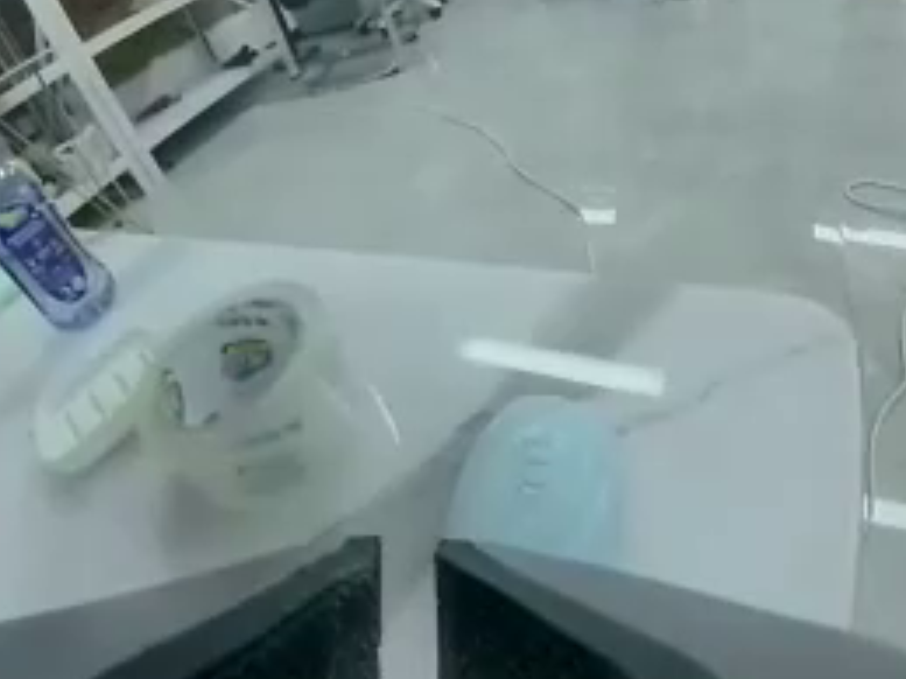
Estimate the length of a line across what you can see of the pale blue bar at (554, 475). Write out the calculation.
Real span: about 5.8 cm
Endpoints: (466, 461), (622, 486)
Span in the image = sqrt((622 - 466)^2 + (486 - 461)^2) = 158 px
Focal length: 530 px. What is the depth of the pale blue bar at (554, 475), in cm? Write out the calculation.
Depth = focal length * real span / span in the image = 530 * 5.8 / 158 = 19.5 cm
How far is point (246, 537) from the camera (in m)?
0.222
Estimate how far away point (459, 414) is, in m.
0.237
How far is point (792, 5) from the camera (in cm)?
152.5
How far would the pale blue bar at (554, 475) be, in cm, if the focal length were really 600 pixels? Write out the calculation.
Depth = focal length * real span / span in the image = 600 * 5.8 / 158 = 22.0 cm
